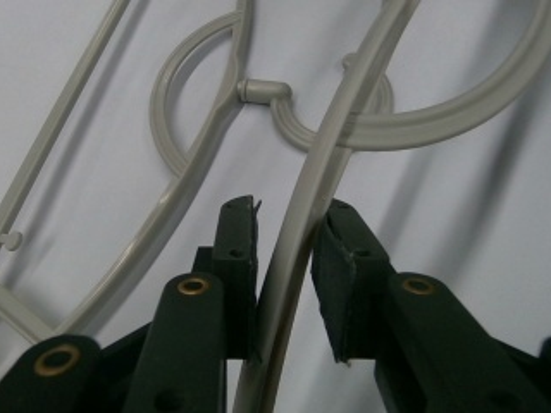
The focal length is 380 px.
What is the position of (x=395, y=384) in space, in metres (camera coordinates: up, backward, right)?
(-0.033, -0.070, 0.022)

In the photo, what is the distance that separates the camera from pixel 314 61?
0.22 meters

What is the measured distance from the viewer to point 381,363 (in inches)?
2.99

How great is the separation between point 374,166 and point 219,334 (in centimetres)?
14.8

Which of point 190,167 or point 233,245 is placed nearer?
point 233,245

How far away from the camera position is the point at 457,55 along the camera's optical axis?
21.0cm

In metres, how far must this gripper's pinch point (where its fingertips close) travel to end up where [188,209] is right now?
0.09

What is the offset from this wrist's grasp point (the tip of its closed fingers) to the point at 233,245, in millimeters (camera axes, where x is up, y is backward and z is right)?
(-1, 31, -10)

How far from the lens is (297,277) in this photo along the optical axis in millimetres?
90

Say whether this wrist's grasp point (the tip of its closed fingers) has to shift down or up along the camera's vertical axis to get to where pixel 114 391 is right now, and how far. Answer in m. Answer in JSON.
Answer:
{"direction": "down", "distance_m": 0.024}

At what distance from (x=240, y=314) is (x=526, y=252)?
0.468 feet

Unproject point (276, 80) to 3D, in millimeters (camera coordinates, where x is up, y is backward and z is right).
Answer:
(74, -219, 0)

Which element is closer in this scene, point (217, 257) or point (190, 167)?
point (217, 257)

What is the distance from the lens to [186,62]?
9.20 inches

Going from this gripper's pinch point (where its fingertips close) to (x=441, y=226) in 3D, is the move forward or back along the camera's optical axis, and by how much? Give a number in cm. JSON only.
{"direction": "forward", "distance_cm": 6.0}

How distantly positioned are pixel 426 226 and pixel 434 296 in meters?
0.11

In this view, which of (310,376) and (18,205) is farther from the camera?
(18,205)

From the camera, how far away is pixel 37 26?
10.56 inches

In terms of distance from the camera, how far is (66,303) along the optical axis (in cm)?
18.0

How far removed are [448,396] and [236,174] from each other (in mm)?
159

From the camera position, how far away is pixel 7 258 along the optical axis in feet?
0.63

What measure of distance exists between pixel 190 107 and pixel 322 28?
3.72 inches

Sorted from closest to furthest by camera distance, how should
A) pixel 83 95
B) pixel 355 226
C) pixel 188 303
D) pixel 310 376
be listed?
1. pixel 188 303
2. pixel 355 226
3. pixel 310 376
4. pixel 83 95

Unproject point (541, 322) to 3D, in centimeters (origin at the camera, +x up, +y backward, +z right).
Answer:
(-4.6, -15.5, 10.4)

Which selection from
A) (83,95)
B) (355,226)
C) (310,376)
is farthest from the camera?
(83,95)

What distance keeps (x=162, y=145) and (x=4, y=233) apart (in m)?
0.09

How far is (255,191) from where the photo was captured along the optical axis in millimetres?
192
